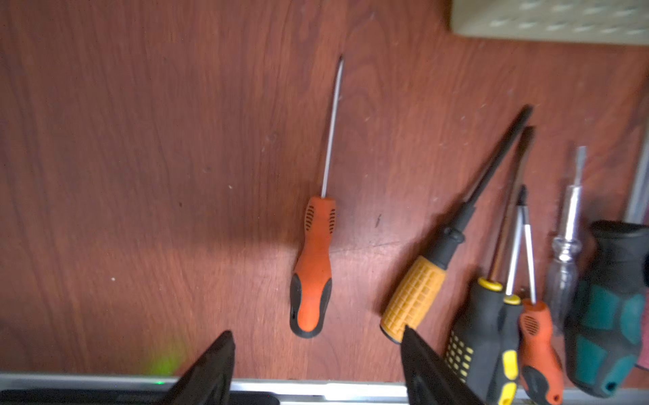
Q1. Estimate depth: point x=591, y=18. Answer in inches. Round it. Spell it out.
A1. four inches

Q2. depth from camera for point x=474, y=54
Answer in inches. Round it. Spell it out.
A2. five inches

Q3. Estimate how far point x=428, y=145 lies from point x=264, y=252 in the physical scene. Answer in inches. Round it. Spell it out.
A3. five inches

Q4. How far away does point x=264, y=252 sit from the point where this was shot? Answer in inches. Round it. Spell it out.
A4. six inches

Q5. I'd like the distance from the camera to point x=428, y=145. Answer in inches. Round it. Spell it out.
A5. six inches

Q6. What is the distance between the camera and point x=430, y=226? Answer in inches. Round it. Spell it out.
A6. six inches

Q7. Find the distance between point x=474, y=54 and point x=591, y=18. Answer in inches. Round it. Spell it out.
A7. two inches

Q8. Taking depth into account, what's the distance between point x=168, y=60 and point x=430, y=226? Answer in inches. Round it. Spell it out.
A8. seven inches

